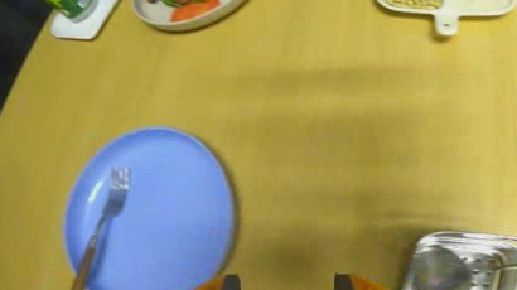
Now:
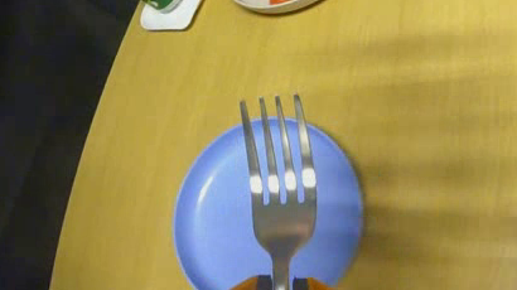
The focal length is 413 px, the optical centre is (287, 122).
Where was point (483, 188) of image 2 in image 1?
[344, 200]
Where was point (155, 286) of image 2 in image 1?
[47, 286]
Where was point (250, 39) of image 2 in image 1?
[147, 53]
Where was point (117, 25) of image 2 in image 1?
[30, 30]
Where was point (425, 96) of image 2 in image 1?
[298, 115]
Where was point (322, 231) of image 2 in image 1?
[196, 236]
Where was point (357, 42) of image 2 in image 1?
[243, 62]
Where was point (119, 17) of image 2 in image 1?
[32, 22]
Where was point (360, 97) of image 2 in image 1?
[239, 113]
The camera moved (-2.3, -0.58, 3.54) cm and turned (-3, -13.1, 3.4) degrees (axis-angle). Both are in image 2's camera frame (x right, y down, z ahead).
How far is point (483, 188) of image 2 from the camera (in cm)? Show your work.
In image 1: (344, 200)
Lens distortion: too large to triangulate
Estimated depth ≈ 30.0 cm
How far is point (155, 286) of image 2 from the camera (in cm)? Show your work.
In image 1: (47, 286)
Lens distortion: too large to triangulate
Estimated depth ≈ 44.5 cm
